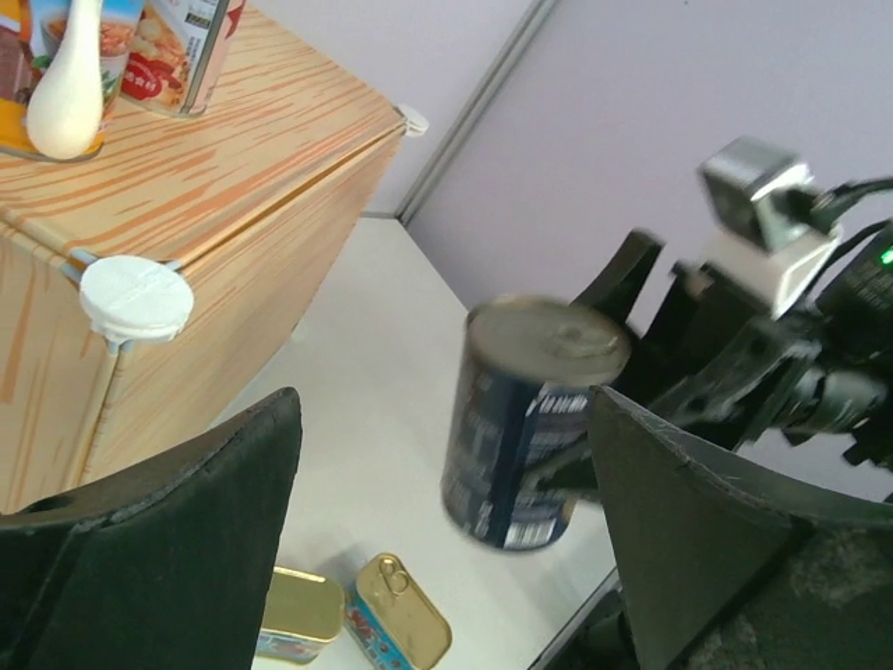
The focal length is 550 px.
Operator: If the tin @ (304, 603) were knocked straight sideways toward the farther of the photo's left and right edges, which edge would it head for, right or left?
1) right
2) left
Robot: 1
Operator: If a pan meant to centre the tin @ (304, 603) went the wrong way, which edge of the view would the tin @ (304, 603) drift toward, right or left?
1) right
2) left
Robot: 2
